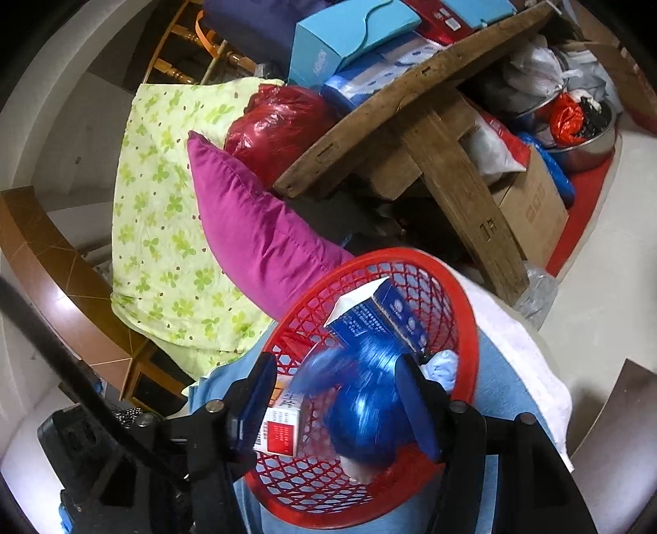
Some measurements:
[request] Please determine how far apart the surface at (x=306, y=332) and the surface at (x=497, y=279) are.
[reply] Close to 17.2 inches.
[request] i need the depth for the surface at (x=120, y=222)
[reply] The camera is 38.8 inches from the surface at (x=120, y=222).
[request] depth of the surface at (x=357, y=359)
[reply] The camera is 6.9 inches from the surface at (x=357, y=359).
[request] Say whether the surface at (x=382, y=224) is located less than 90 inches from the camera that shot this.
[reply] yep
